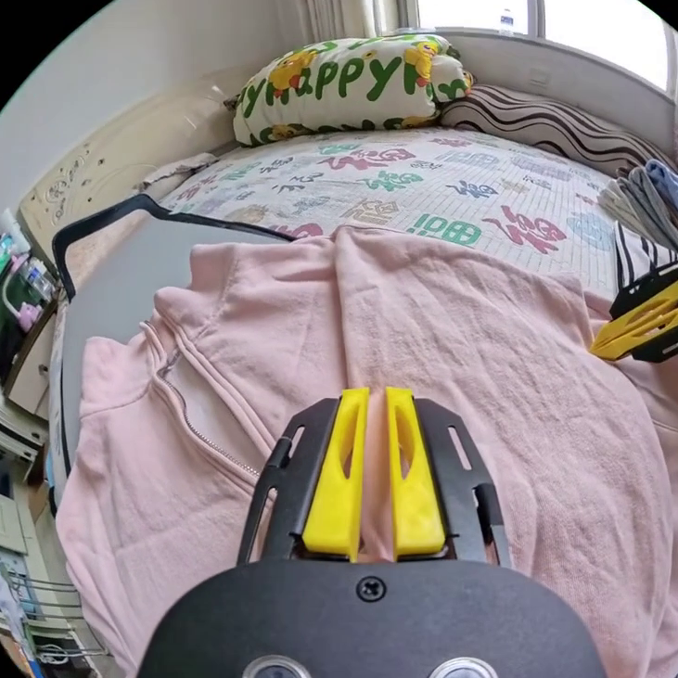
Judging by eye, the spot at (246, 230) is 60 centimeters from the camera.
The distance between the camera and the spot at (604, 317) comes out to 25 centimeters.
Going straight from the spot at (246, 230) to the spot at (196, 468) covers 53 centimeters.
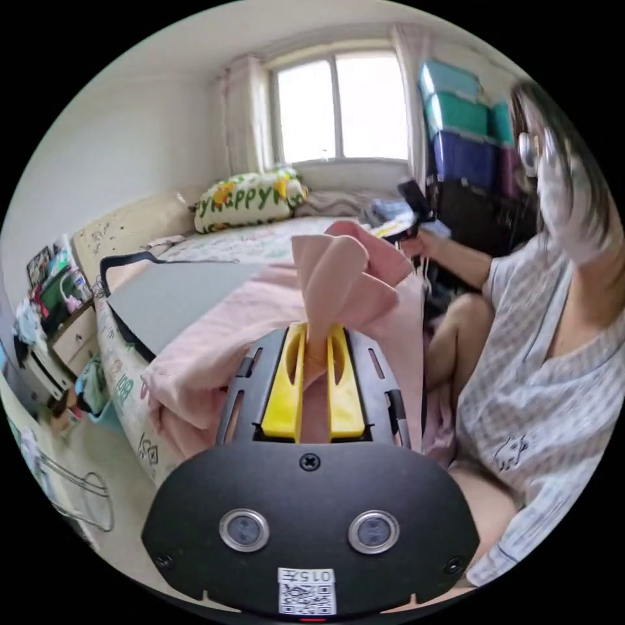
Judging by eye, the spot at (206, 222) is 177 centimeters from the camera.
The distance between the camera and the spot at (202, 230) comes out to 183 centimeters.
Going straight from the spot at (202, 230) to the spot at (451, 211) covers 257 centimeters.
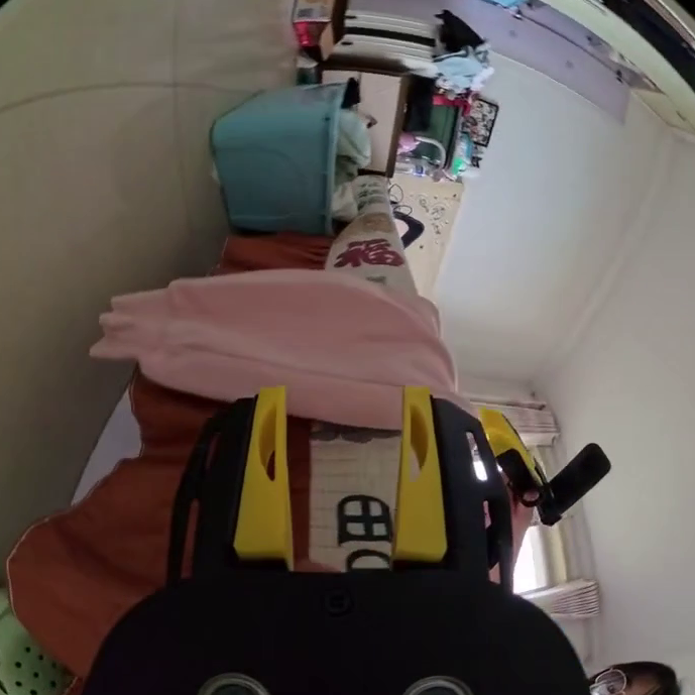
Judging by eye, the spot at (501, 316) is 334 centimeters from the camera.
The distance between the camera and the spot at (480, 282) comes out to 303 centimeters.
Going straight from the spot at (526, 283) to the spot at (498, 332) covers 78 centimeters.
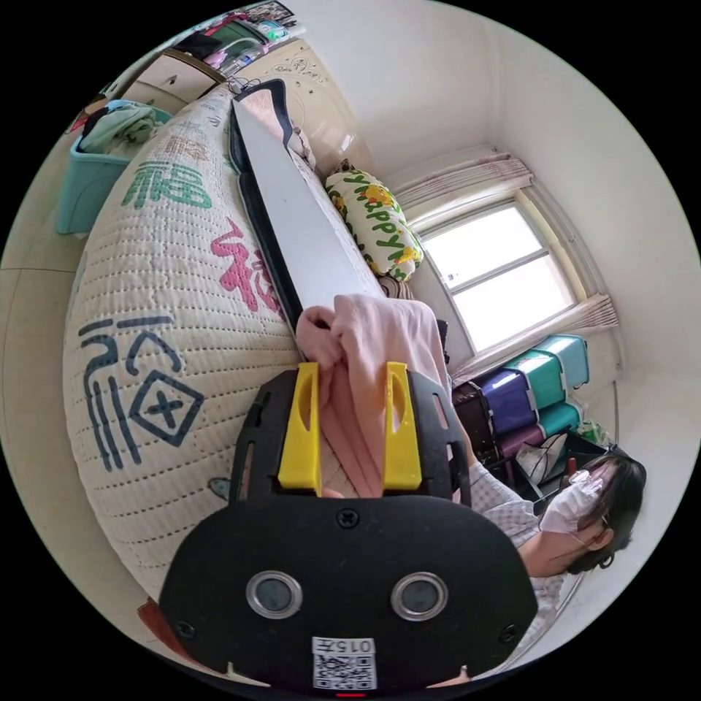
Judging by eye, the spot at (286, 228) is 32 centimeters from the camera.
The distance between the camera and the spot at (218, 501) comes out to 9 centimeters.
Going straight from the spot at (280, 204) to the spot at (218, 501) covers 49 centimeters.
